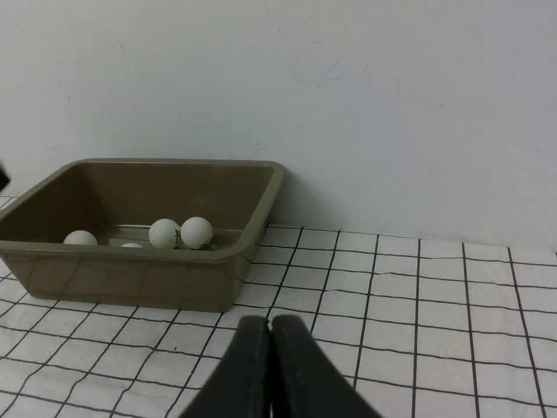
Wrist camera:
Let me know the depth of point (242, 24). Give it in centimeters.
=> 59.1
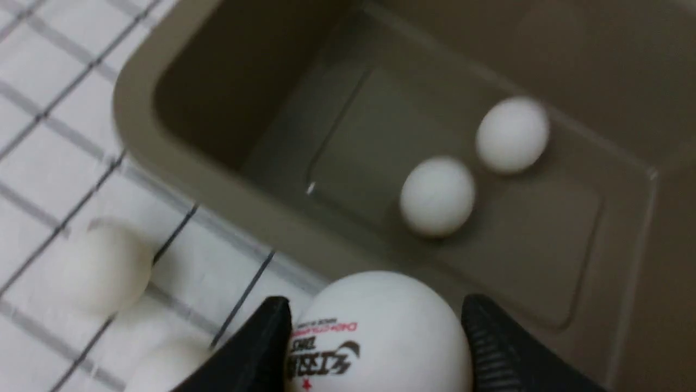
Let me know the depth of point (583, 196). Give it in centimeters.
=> 31.4
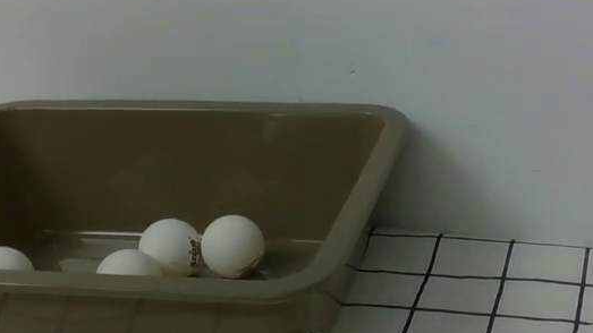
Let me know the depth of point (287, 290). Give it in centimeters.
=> 47.4
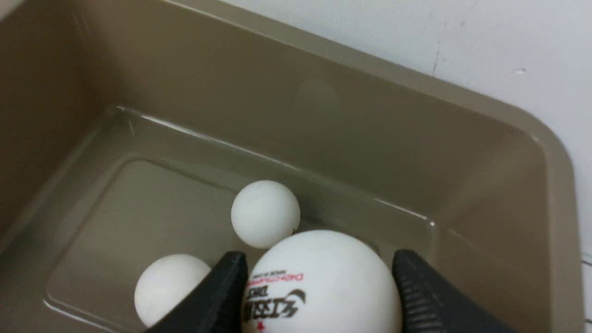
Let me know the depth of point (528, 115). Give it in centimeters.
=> 21.3
